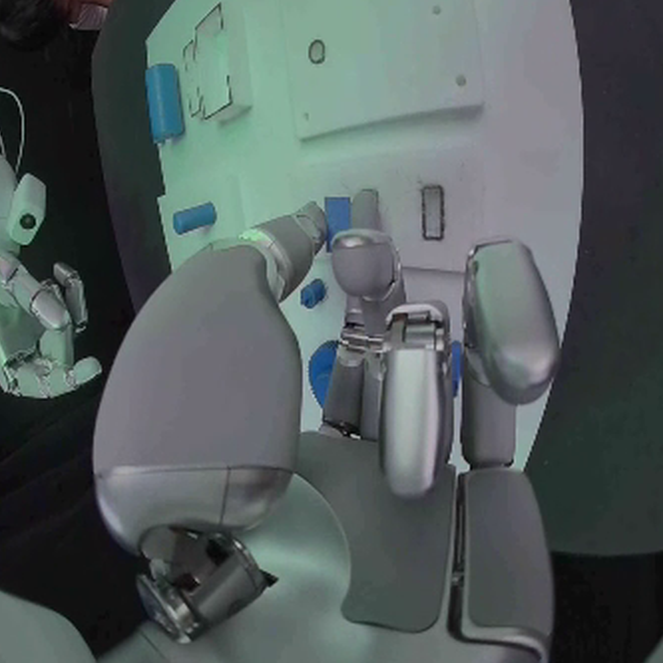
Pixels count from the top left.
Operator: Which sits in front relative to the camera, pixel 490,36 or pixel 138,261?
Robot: Pixel 490,36.
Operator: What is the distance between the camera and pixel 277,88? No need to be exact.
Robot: 16 centimetres.
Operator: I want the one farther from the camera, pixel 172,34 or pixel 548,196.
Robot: Pixel 172,34.
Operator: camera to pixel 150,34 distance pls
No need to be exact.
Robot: 21 centimetres.
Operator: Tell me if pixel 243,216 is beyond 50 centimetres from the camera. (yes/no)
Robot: No.
